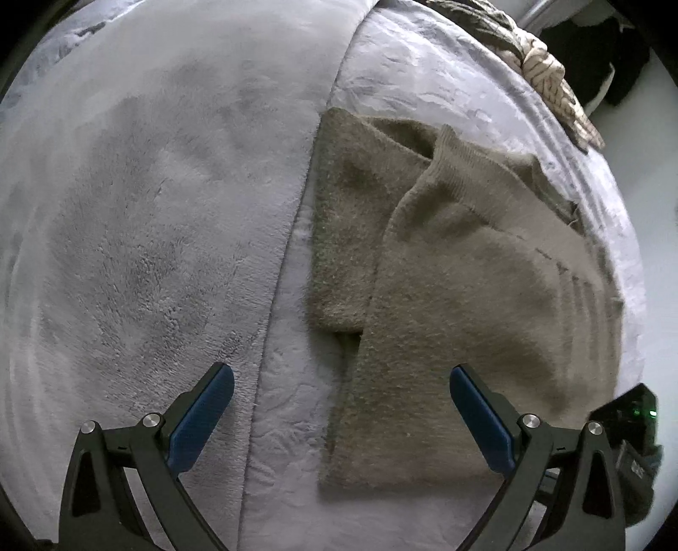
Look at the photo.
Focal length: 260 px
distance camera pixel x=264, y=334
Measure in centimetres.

12.5

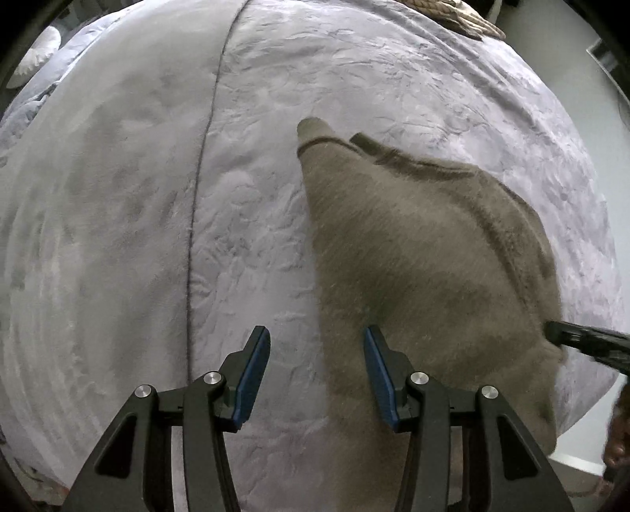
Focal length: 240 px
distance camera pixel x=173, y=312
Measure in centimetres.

14.4

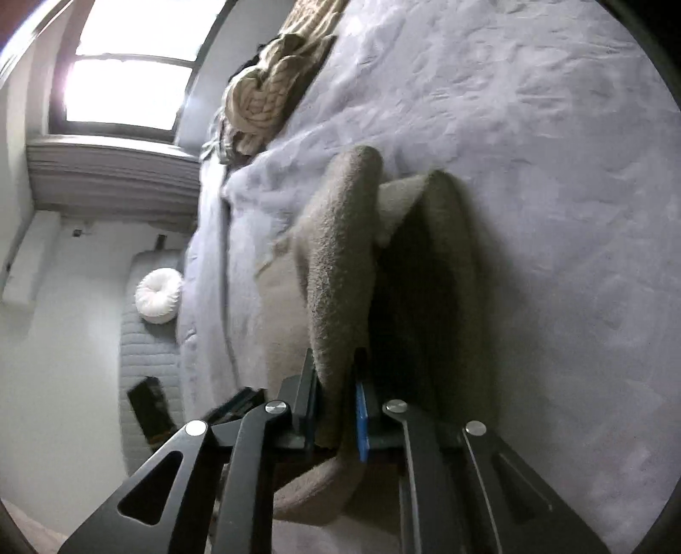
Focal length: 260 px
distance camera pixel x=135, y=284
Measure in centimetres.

143.0

